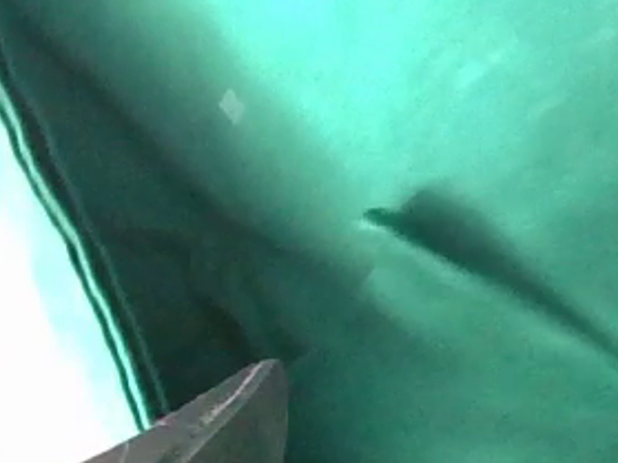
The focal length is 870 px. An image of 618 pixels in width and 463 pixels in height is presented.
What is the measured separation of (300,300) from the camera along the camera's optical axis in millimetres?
230

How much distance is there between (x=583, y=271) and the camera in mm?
149

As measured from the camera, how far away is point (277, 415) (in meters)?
0.14

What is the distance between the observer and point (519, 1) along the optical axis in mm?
136

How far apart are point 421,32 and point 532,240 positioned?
42 millimetres

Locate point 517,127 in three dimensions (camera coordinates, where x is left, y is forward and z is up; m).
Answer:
(-0.036, 0.148, 0.018)

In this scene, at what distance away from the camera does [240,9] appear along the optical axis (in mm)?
202

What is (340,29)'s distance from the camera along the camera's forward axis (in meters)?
0.18

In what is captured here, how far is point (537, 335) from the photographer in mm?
168

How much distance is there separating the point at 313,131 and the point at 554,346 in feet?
0.24

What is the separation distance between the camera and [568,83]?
135 mm

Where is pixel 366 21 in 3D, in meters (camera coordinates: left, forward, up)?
(-0.011, 0.169, 0.040)

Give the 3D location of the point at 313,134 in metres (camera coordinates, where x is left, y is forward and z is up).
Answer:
(-0.002, 0.201, 0.022)

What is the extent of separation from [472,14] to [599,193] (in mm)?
37

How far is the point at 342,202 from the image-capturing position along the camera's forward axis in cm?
20.3
